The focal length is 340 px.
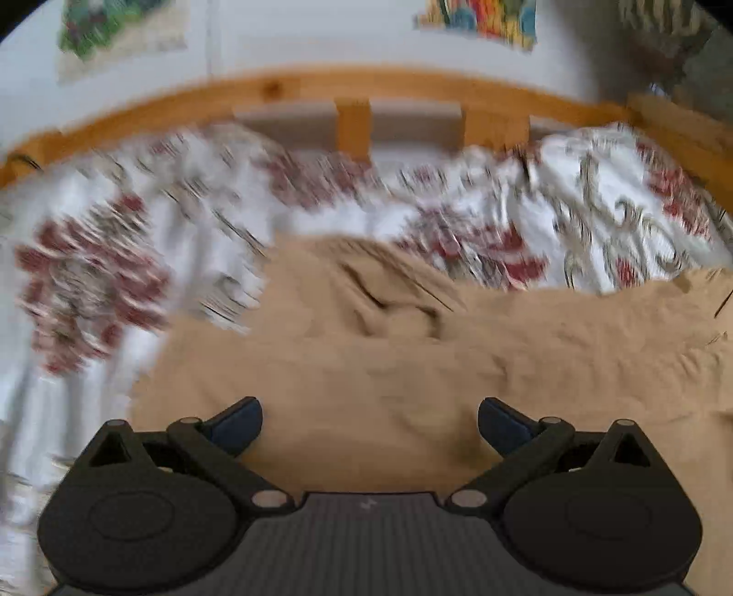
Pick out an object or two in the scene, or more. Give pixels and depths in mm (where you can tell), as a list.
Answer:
- wooden bed rail [366,87]: 392 mm
- large tan garment [412,358]

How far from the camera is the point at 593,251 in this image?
295mm

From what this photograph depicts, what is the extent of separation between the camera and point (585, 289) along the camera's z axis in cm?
27.2

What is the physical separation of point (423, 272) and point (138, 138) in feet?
1.254

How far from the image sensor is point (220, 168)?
0.340 metres

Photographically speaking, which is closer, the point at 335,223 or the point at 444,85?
the point at 335,223

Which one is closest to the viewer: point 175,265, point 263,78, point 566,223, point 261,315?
point 261,315

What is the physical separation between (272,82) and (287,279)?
1.075ft

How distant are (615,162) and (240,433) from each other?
0.528m

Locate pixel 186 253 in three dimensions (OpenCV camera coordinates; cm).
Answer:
(-16.9, -5.6, 27.3)

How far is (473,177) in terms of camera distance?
1.300 feet

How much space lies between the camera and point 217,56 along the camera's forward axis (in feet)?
1.201

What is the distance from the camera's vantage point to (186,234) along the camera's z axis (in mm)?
284

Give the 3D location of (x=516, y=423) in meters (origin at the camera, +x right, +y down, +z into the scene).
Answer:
(0.051, 0.038, 0.107)

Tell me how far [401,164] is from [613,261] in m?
0.295

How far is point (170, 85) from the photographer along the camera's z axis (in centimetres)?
36.8

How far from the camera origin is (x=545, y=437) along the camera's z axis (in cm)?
8.3

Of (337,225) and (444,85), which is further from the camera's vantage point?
(444,85)
